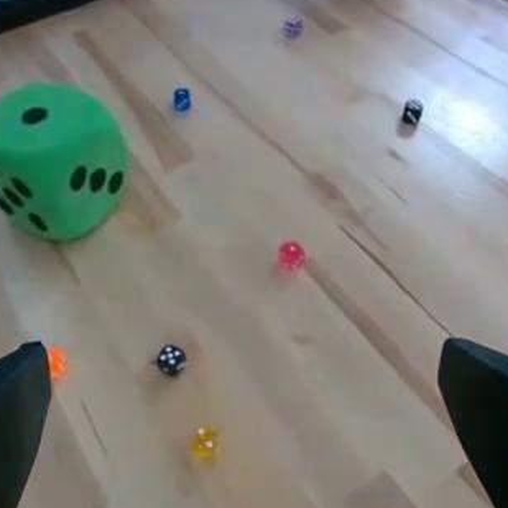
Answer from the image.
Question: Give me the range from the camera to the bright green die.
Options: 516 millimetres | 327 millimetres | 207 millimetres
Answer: 327 millimetres

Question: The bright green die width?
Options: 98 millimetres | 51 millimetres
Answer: 98 millimetres

